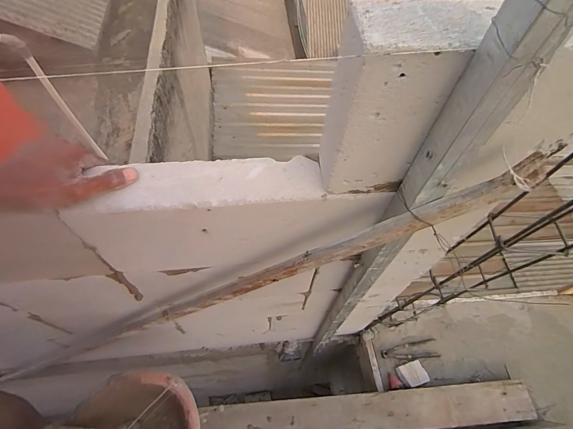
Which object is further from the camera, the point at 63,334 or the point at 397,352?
the point at 397,352

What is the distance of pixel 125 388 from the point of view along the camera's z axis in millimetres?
716

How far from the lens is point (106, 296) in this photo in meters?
0.646

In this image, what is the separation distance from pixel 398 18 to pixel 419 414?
1166mm

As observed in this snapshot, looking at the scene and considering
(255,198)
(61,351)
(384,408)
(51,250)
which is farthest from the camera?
(384,408)

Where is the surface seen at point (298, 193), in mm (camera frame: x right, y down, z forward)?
(15, -27, 420)

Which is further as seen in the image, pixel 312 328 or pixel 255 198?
pixel 312 328

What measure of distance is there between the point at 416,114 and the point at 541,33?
0.366 feet

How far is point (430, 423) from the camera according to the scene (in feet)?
3.418

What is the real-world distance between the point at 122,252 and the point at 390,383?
104.8 centimetres

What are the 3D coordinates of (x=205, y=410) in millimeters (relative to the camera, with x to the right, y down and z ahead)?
(-266, 644, 1069)

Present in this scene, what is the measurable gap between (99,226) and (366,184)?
0.347 metres

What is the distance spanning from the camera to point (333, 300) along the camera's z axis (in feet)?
2.744

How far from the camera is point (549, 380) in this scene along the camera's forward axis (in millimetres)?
1198

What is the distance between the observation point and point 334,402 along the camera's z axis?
41.58 inches

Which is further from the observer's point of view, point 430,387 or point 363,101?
point 430,387

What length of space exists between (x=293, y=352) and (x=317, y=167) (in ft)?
3.604

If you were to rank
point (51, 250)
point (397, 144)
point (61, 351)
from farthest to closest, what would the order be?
1. point (61, 351)
2. point (51, 250)
3. point (397, 144)

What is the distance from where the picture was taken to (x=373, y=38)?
25.5 cm

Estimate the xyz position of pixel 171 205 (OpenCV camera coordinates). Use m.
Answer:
(-0.143, -0.011, 0.406)

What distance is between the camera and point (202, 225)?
0.446m

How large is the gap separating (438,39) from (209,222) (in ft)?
1.071

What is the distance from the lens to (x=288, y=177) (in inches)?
17.04
